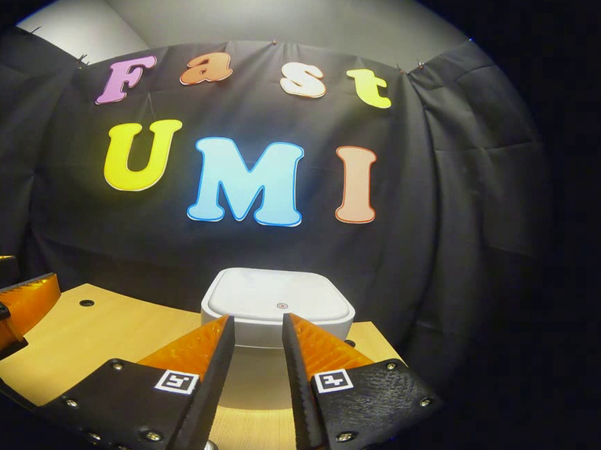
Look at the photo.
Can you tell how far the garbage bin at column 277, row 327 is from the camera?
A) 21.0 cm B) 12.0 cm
A) 21.0 cm
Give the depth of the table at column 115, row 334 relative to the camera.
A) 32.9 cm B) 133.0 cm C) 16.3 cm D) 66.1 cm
A) 32.9 cm
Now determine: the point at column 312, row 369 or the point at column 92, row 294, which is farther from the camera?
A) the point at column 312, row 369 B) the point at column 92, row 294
B) the point at column 92, row 294
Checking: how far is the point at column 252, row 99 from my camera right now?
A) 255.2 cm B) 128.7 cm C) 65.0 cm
C) 65.0 cm
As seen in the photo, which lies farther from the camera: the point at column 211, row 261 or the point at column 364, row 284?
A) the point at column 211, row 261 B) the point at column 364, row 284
B) the point at column 364, row 284
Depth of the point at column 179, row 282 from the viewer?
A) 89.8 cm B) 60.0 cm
B) 60.0 cm
